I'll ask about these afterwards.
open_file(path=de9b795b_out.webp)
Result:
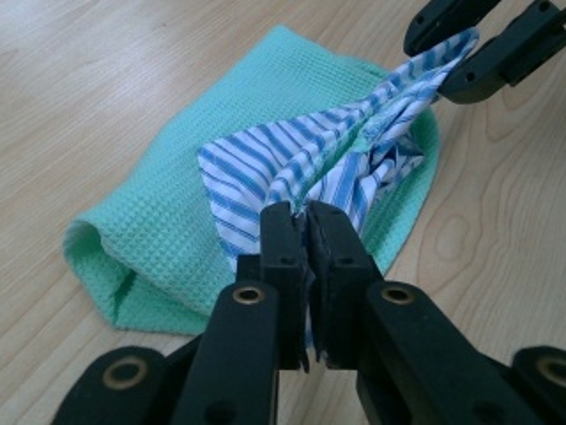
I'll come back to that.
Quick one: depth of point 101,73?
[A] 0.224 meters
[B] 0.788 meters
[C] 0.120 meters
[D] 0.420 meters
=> A
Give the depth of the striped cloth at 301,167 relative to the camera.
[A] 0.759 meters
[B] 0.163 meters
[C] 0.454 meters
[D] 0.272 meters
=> B
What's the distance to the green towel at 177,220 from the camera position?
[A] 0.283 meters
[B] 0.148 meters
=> B
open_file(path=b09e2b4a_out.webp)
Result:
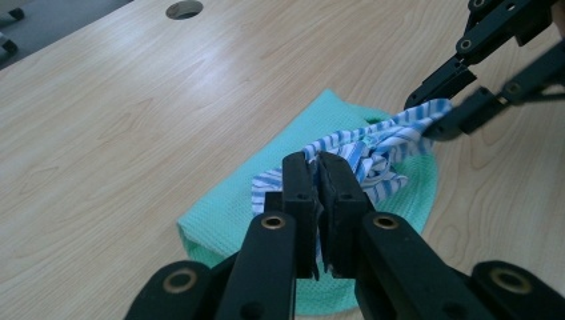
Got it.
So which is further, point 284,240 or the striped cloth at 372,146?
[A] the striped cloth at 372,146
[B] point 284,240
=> A
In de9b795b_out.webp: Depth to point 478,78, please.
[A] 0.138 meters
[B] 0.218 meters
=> A
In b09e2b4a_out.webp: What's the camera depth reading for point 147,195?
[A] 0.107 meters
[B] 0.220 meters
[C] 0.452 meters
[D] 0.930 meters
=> B
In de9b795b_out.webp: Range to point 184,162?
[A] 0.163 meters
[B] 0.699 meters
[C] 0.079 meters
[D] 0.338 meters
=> A
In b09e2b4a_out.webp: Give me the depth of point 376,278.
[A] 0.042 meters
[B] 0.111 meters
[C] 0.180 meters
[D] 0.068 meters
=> D
